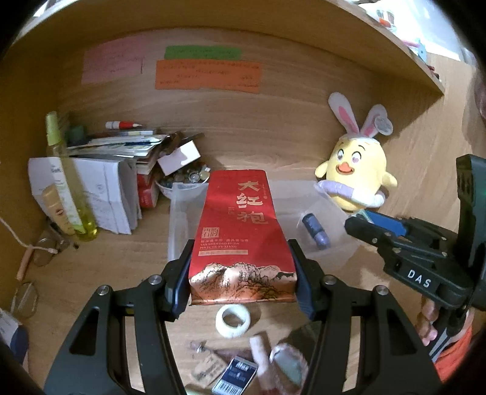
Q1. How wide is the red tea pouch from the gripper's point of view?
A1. around 5.4 cm

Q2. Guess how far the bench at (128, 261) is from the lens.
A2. around 23.0 cm

